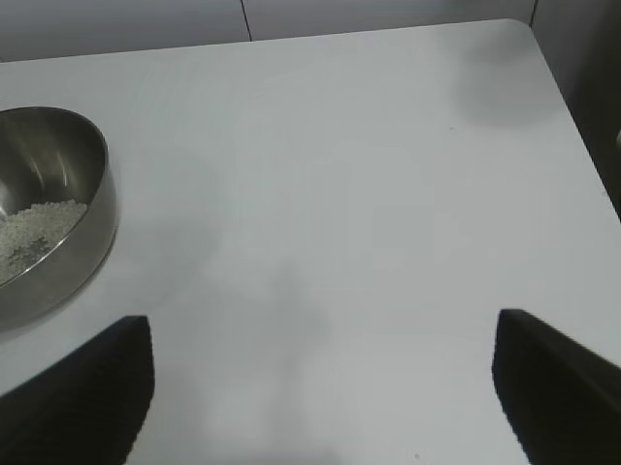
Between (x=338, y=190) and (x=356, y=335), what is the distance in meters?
0.14

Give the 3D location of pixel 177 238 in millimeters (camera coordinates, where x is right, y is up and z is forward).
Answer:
(-112, -14, 410)

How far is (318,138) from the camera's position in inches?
19.13

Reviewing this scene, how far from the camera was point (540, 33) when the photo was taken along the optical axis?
656mm

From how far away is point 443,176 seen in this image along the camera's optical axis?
0.44 metres

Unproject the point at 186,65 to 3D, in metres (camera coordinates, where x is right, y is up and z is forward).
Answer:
(-0.151, 0.186, 0.594)

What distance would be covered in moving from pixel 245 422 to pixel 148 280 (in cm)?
13.9

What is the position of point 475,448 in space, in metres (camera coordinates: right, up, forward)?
(0.093, -0.130, 0.287)

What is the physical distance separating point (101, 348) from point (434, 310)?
0.924 feet

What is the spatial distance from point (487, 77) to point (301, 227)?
0.28 m

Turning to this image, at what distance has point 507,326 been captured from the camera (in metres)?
0.11

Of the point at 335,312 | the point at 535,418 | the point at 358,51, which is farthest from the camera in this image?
the point at 358,51

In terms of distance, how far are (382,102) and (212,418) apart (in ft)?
1.15

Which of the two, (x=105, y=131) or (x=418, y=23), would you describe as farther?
(x=418, y=23)

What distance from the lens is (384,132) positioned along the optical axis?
0.49m

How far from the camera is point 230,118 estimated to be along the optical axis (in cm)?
51.8

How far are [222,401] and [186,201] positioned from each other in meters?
0.19

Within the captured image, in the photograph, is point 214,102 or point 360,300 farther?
point 214,102

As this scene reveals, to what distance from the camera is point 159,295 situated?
1.225ft

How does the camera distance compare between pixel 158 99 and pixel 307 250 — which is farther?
pixel 158 99

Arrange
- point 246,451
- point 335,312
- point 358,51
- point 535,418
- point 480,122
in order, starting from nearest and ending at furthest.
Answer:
point 535,418, point 246,451, point 335,312, point 480,122, point 358,51

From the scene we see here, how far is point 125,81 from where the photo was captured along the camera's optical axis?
0.58 meters

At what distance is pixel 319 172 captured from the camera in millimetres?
453
